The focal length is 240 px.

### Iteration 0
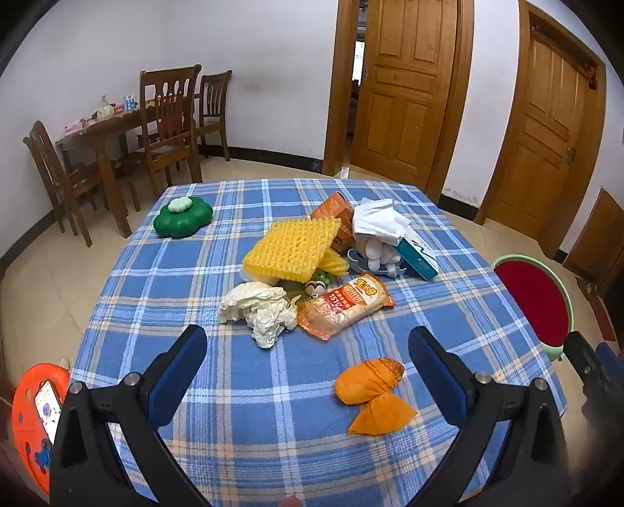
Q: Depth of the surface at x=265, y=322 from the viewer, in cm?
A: 19.2
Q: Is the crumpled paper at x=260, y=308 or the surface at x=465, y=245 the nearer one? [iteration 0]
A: crumpled paper at x=260, y=308

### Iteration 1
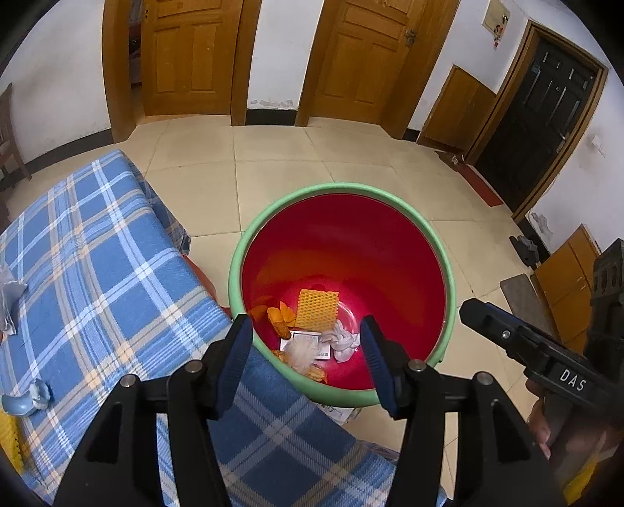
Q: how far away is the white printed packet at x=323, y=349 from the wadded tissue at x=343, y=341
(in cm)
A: 4.0
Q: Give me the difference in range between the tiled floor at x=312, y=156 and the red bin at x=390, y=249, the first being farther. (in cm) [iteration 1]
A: 99.0
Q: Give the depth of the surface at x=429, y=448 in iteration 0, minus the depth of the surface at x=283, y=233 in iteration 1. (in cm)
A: -17.2
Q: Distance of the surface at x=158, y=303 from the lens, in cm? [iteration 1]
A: 14.6
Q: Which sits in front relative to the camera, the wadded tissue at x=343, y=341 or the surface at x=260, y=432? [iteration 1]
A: surface at x=260, y=432
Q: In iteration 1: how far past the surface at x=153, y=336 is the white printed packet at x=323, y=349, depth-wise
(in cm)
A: 26.7
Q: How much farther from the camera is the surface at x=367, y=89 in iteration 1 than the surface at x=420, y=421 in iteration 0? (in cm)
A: 144.5
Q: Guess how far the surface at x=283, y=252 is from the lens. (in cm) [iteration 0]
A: 22.4
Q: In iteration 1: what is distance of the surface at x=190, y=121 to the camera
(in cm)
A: 137.4
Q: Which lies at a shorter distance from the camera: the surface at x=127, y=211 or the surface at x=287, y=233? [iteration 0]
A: surface at x=287, y=233
